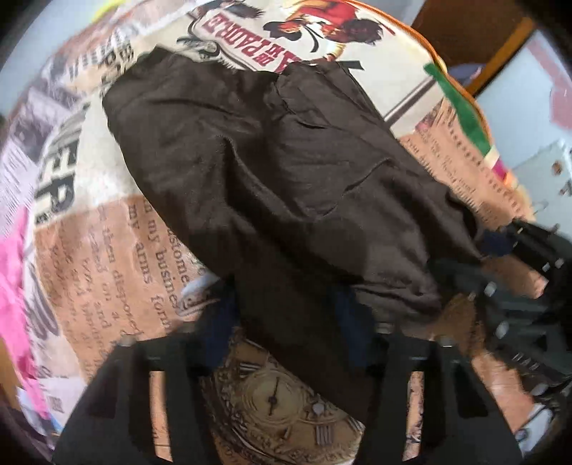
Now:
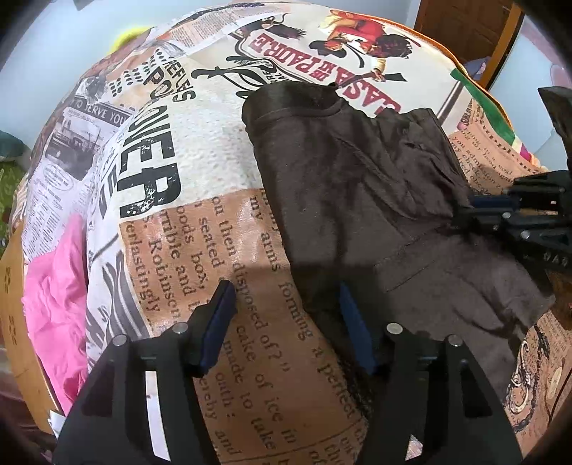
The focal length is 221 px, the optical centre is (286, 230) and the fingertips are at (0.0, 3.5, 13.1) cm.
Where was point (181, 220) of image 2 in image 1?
[73, 228]
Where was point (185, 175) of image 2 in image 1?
[79, 184]
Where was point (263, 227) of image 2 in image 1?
[139, 236]
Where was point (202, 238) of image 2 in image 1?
[89, 245]
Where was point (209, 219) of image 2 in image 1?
[95, 226]
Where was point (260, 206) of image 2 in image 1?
[138, 215]
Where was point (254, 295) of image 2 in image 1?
[131, 304]
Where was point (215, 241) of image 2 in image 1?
[99, 248]
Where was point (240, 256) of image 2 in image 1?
[118, 264]
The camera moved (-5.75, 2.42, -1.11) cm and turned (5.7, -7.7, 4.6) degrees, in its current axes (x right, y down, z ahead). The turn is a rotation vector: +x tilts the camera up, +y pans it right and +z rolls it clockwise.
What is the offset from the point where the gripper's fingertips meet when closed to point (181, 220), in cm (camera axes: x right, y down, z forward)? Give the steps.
Same point in image 1: (73, 228)
Lens distortion: too large to triangulate
Estimated depth ≈ 11.2 cm
Right of the camera ≈ -5.8 cm
Down from the camera ≈ -0.6 cm
Offset = (right, down, depth) - fingertips = (-5.8, -0.6, 11.2) - (0.0, 3.5, 13.1) = (-5.8, -4.1, -1.9) cm
Would closing now pinch that exact spot? no
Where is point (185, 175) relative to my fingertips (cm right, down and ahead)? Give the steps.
Same point in image 1: (79, 184)
Lens distortion: too large to triangulate
Estimated depth ≈ 12.0 cm
Right of the camera ≈ -6.2 cm
Down from the camera ≈ -3.3 cm
Offset = (right, down, depth) - fingertips = (-6.2, -3.3, 12.0) - (0.0, 3.5, 13.1) = (-6.2, -6.8, -1.1) cm
Would closing now pinch that exact spot? no
